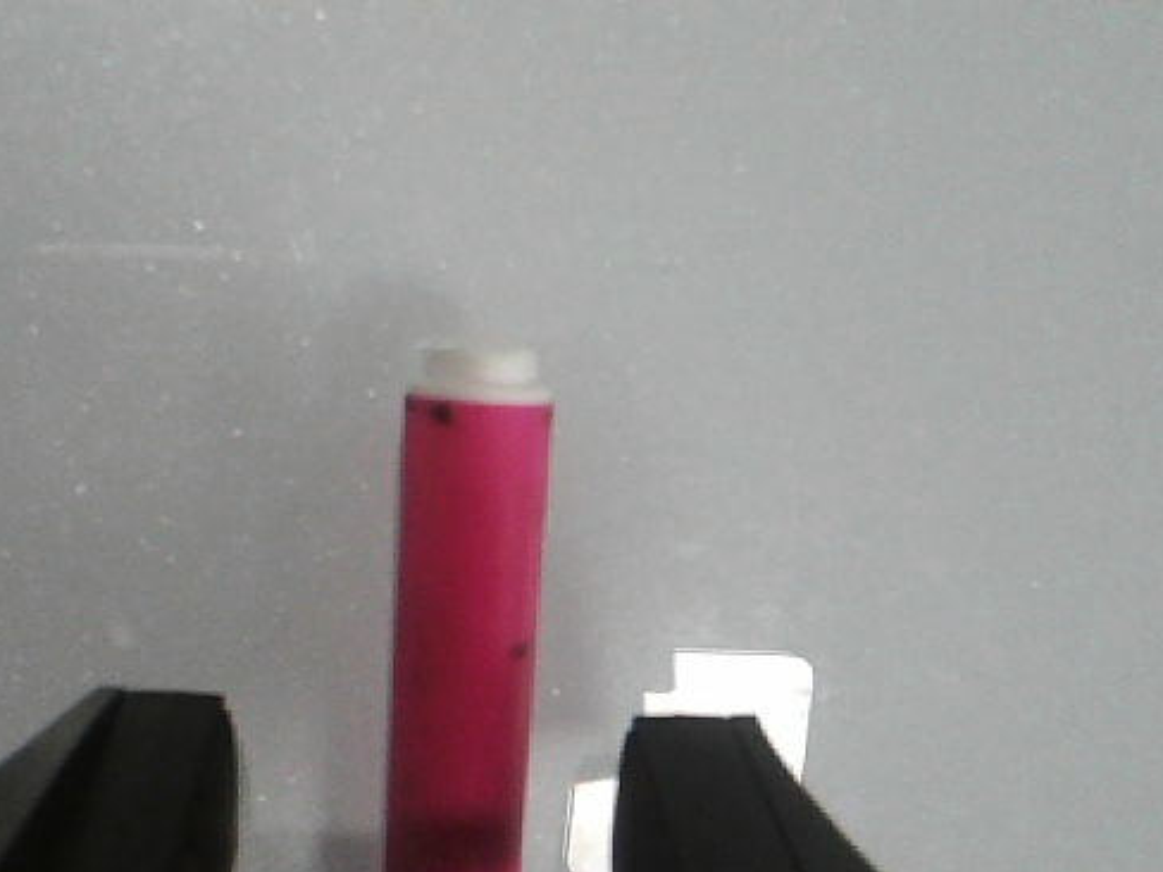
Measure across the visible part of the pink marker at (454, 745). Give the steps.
Physical span ≈ 1.4 cm
Opposite edges: (393, 741), (528, 750)
Span in pixels = √((528 − 393)² + (750 − 741)²) = 135 px
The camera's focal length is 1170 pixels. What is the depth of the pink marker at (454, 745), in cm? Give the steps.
Depth = focal length × physical span ÷ span in pixels = 1170 × 1.4 ÷ 135 = 12.1 cm
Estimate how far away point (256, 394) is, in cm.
12.8
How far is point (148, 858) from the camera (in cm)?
8.8
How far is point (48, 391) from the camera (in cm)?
12.4
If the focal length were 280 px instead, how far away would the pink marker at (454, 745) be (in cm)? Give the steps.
Depth = focal length × physical span ÷ span in pixels = 280 × 1.4 ÷ 135 = 2.9 cm
